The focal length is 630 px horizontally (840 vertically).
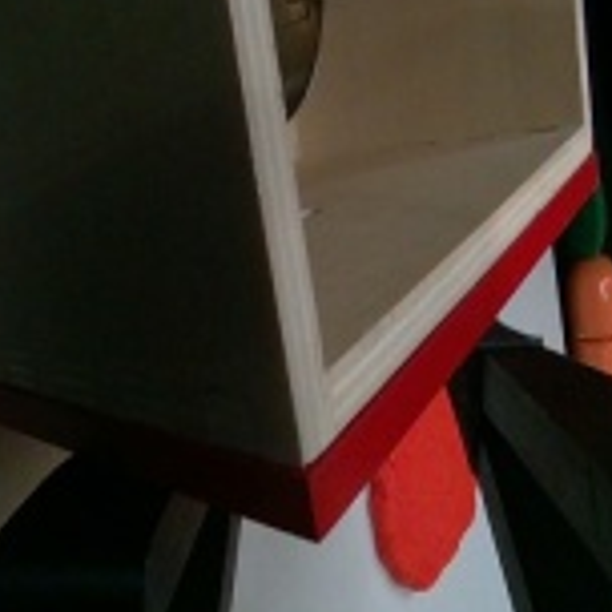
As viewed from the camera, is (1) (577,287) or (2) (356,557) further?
(1) (577,287)

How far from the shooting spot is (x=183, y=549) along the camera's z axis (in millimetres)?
87

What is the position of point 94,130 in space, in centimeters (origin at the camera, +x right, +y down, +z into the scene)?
(-2.1, -1.3, 6.3)

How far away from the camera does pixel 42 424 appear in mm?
87

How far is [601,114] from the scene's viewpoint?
0.386m

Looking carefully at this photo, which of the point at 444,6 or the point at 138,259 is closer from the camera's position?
the point at 138,259

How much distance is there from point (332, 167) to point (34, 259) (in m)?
0.064

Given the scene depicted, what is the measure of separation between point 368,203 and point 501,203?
2.2 centimetres

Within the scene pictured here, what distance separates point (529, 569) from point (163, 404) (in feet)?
0.239

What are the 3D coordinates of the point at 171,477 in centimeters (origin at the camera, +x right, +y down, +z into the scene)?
(-1.4, 1.4, 7.0)

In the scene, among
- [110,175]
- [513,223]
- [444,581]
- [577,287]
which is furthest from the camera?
[577,287]

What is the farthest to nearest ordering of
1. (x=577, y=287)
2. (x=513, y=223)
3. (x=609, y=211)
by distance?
(x=609, y=211) > (x=577, y=287) > (x=513, y=223)

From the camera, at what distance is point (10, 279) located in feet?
0.268

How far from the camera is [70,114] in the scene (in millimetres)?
64

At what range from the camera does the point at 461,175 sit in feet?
0.318

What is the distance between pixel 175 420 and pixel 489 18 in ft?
0.250

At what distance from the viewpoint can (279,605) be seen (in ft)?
0.522

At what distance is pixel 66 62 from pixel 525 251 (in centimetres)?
6.1

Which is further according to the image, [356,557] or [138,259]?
[356,557]

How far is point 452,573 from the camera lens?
0.227 meters

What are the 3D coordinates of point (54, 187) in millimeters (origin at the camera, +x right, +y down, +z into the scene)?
(-28, -10, 70)

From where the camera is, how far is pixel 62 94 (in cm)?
6.4
